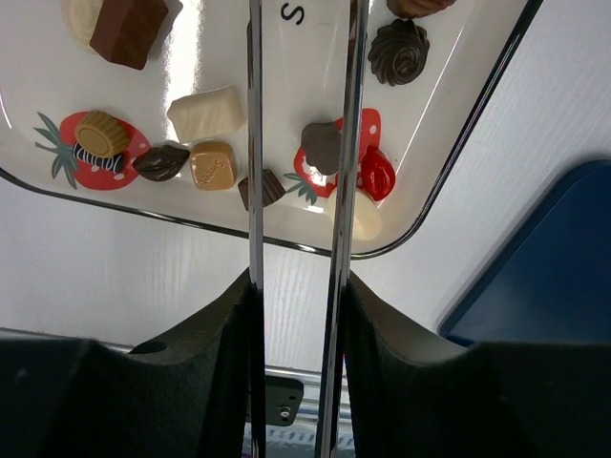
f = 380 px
- true length of the dark oval chocolate @ column 159, row 164: 2.8 cm
- the dark oval chocolate @ column 159, row 164 grasp width: 1.9 cm
- the dark oval chocolate @ column 159, row 164–the strawberry-print tray @ column 421, row 121 distance: 14.7 cm
